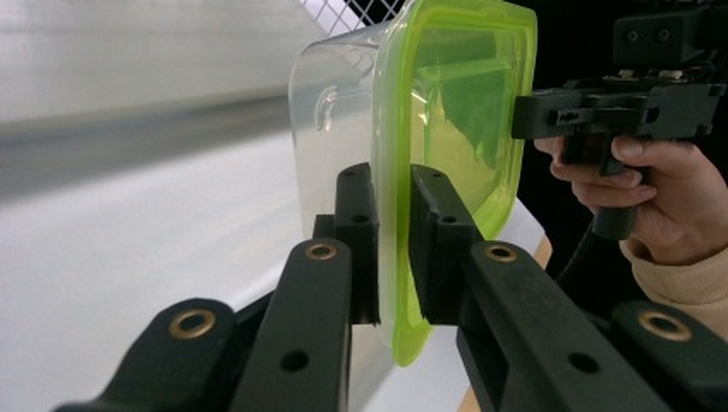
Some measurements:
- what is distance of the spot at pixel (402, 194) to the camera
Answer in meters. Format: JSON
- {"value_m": 0.104}
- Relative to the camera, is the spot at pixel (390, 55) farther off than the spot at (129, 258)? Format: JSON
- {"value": false}
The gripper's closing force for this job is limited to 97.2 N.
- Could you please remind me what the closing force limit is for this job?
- 97.2 N
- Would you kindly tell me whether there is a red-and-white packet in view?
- No, there isn't one.
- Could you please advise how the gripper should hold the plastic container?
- Gently but firmly, without crushing it.
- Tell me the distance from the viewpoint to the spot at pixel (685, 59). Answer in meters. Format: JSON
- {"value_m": 0.222}
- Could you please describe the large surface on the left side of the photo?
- It is a pale, whitish surface with a soft grey shadow band across it.
